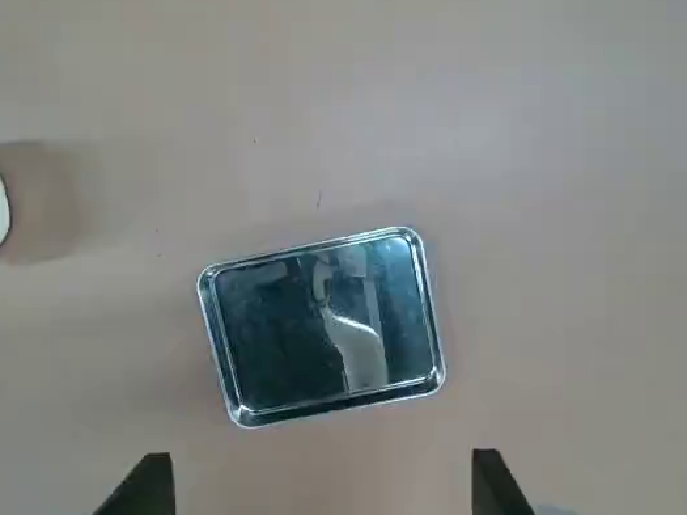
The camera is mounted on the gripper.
Measure how far the tray at 321,328 and the spot at 299,321 are from each other. Roughly is fine. Roughly 27 millimeters.
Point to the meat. I don't see the meat anywhere in the frame.
what depth is the spot at 592,395 at
Roughly is fine. Roughly 607 millimeters.
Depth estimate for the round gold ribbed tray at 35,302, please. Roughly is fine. I can't find the round gold ribbed tray in this picture.
